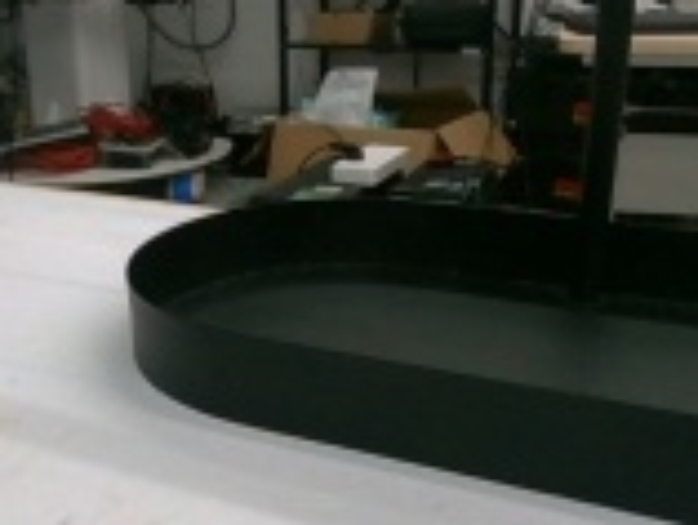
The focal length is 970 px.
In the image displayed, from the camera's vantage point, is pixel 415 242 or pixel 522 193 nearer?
pixel 415 242

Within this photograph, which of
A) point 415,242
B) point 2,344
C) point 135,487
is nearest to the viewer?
point 135,487

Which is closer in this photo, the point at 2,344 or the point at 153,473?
the point at 153,473

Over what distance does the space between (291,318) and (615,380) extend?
0.120 meters

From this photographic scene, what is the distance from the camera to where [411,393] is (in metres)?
0.257

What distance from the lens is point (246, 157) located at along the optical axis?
324.2 centimetres

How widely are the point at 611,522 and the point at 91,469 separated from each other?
0.448ft

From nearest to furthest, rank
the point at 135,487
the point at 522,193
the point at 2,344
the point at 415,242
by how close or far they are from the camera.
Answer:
the point at 135,487 < the point at 2,344 < the point at 415,242 < the point at 522,193

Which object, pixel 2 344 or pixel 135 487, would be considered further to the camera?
pixel 2 344

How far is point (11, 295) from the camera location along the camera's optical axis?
0.390 m

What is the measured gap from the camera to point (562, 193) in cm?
281.2

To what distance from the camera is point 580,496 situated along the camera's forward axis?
247mm

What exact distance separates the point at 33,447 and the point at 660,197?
5.924 feet

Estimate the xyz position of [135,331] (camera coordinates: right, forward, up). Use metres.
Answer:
(-0.070, 0.309, -0.023)

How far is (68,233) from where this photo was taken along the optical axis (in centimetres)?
48.0

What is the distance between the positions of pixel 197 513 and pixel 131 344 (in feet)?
0.385

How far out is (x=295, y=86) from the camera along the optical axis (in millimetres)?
3537

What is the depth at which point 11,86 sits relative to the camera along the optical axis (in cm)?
299.1

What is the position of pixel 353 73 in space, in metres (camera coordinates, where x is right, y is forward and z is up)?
(0.004, 2.975, 0.561)

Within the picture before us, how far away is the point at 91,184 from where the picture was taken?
288.9 centimetres

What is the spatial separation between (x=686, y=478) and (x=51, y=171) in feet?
9.414

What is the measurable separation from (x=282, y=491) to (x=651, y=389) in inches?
5.23

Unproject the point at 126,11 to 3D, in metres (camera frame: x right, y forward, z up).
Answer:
(-0.781, 3.392, 0.871)
